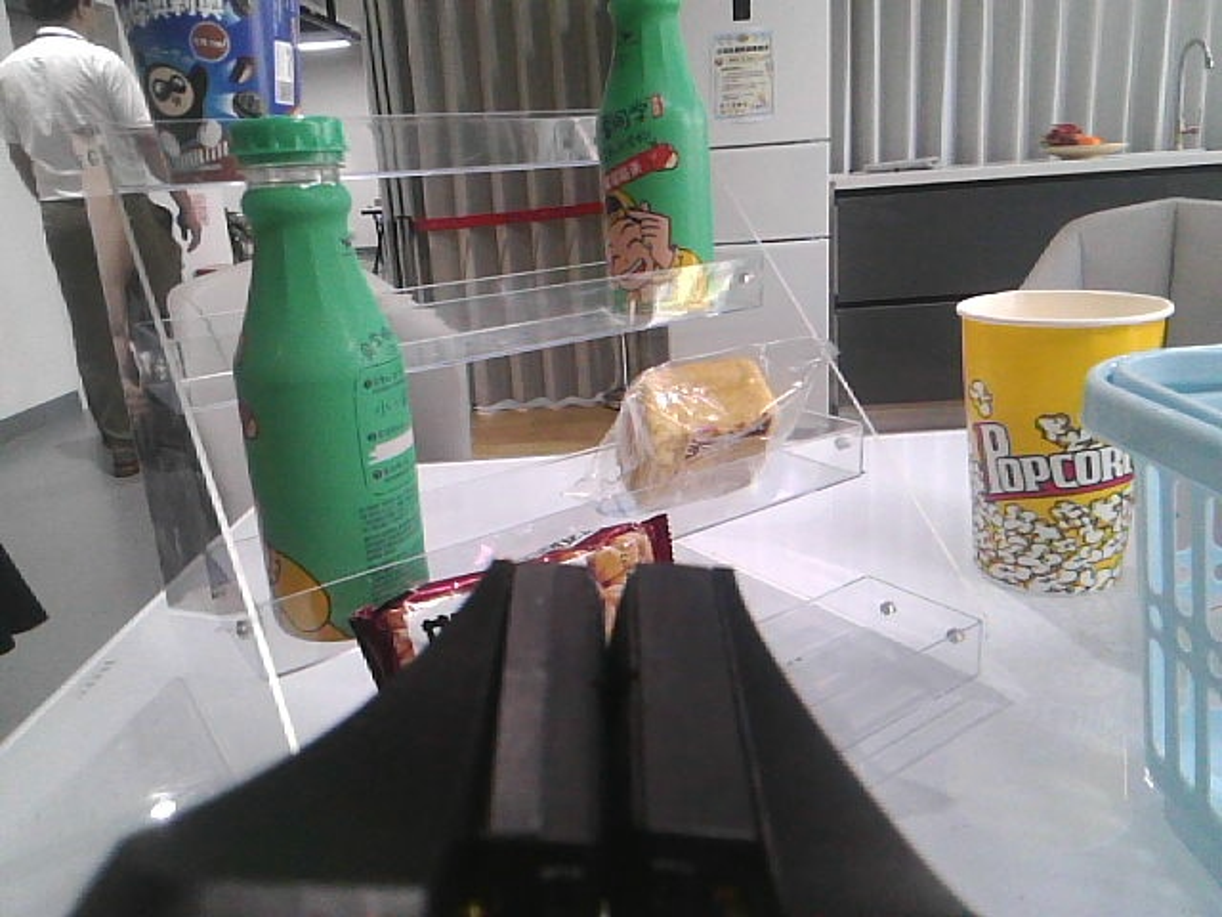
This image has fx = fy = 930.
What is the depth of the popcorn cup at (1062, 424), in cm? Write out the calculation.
Actual span ≈ 19.1 cm
Endpoints: (1059, 593), (1065, 291)
Span in the image = √((1065 − 1059)² + (593 − 291)²) = 302 px
Distance from the camera = focal length × actual span ÷ span in the image = 930 × 19.1 ÷ 302 = 58.8 cm
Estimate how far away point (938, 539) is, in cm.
67.6
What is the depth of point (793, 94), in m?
3.228
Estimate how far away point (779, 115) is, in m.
3.243
